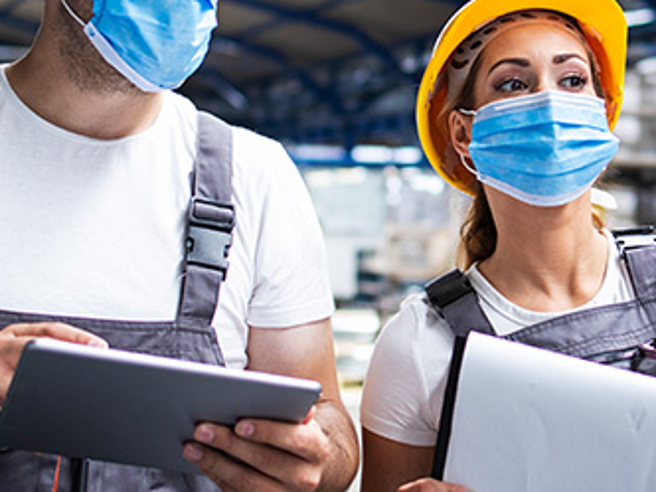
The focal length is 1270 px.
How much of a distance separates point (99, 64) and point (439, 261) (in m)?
8.81

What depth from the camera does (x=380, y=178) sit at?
12.3 metres

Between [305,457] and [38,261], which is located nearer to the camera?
[305,457]

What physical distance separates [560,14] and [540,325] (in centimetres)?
55

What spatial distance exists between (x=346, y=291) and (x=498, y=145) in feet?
30.2

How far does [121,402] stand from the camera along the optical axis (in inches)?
52.0

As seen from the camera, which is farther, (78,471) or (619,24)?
(619,24)

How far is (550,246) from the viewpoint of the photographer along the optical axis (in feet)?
6.41

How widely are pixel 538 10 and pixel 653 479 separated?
34.7 inches

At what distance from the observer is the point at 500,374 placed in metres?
1.48

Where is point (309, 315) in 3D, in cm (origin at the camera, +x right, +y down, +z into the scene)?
(-3, 10, 193)

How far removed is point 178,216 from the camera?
1.85 m

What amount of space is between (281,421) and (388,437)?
56 cm

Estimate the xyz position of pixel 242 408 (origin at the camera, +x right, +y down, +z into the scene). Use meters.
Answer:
(-0.09, 0.17, 1.34)

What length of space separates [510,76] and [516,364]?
66 centimetres

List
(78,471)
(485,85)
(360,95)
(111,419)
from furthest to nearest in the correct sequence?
(360,95)
(485,85)
(78,471)
(111,419)

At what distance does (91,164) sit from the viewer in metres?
1.83

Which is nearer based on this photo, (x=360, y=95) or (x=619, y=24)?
(x=619, y=24)

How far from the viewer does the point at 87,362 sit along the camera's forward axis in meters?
1.22

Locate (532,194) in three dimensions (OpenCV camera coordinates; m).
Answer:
(0.31, -0.08, 1.93)

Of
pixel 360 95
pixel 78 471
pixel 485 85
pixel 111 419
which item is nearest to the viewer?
pixel 111 419

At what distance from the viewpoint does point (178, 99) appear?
1.98 m

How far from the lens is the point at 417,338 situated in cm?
190
